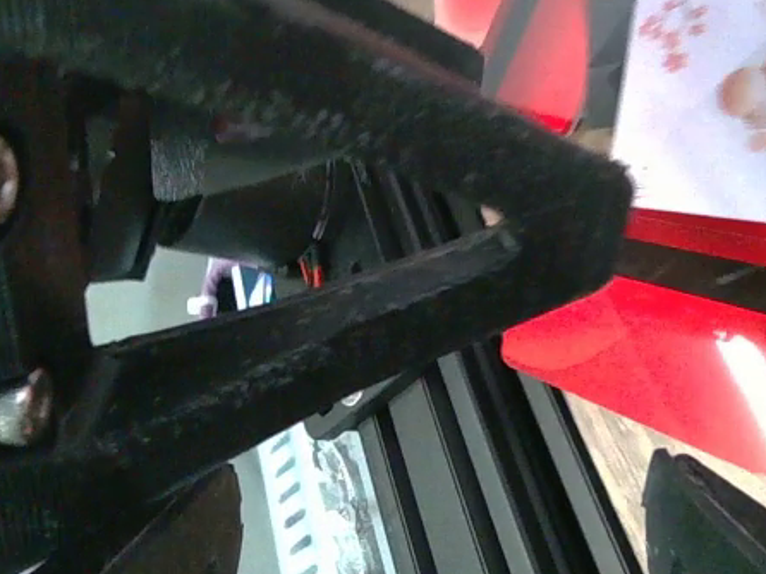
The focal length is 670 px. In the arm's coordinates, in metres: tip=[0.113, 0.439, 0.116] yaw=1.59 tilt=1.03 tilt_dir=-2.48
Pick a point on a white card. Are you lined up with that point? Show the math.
White card: pixel (730, 59)
Where the gripper would land, going straight down: (442, 494)
Error right in the picture ≈ 0.019 m
Error up in the picture ≈ 0.104 m
Picture right, in the arm's axes = (cos(yaw), sin(yaw)) = (cos(1.59), sin(1.59)) = (-0.019, 1.000)
Picture up, in the arm's axes = (-sin(yaw), cos(yaw)) = (-1.000, -0.019)
Move = error right · picture right + error up · picture up = 0.019 · (-0.019, 1.000) + 0.104 · (-1.000, -0.019) = (-0.104, 0.017) m
New position = tip + move = (0.113, 0.439) + (-0.104, 0.017) = (0.009, 0.456) m
Distance to move = √((-0.104)² + 0.017²) = 0.105 m
Lined up (within 0.02 m)? 0.105 ≥ 0.02, so no
